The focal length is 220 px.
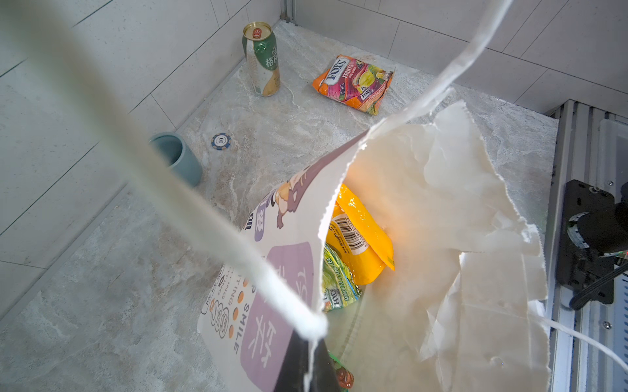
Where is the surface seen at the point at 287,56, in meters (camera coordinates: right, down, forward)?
(-0.045, -0.364, 0.572)

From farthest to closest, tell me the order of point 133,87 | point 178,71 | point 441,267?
point 178,71 → point 133,87 → point 441,267

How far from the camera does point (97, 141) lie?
1.254 feet

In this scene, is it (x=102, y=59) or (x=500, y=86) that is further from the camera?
(x=500, y=86)

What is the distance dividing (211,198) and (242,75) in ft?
1.033

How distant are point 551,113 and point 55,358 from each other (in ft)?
3.591

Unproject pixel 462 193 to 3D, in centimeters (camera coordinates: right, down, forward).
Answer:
(13.3, -1.0, 18.5)

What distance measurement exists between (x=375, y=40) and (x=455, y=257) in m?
0.663

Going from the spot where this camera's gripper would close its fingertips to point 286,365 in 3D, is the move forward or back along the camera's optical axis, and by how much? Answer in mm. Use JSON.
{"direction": "back", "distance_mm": 25}

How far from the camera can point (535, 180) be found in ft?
1.433

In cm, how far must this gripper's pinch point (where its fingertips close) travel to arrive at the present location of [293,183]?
7.9

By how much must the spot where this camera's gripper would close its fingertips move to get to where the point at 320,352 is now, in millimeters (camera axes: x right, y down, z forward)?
(6, -3, -18)

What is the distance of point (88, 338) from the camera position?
0.326m

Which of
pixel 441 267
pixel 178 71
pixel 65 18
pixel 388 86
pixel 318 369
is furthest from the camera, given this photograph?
pixel 388 86

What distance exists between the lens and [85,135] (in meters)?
0.366

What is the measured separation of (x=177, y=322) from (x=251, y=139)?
33.5 centimetres

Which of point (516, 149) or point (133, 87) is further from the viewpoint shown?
point (516, 149)

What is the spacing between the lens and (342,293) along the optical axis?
274 millimetres

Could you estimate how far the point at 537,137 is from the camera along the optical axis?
1.565 ft

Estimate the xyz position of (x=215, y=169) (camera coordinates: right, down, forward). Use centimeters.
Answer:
(-17.9, -6.9, 43.9)

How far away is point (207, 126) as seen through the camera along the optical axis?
481 millimetres

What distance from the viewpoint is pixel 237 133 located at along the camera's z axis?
474 mm

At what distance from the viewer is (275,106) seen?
1.656 feet

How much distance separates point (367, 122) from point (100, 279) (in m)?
0.572

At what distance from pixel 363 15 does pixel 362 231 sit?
0.653 m

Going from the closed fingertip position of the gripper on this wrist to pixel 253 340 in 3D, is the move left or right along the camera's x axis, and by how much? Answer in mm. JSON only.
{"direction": "left", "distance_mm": 29}

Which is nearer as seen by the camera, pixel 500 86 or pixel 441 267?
pixel 441 267
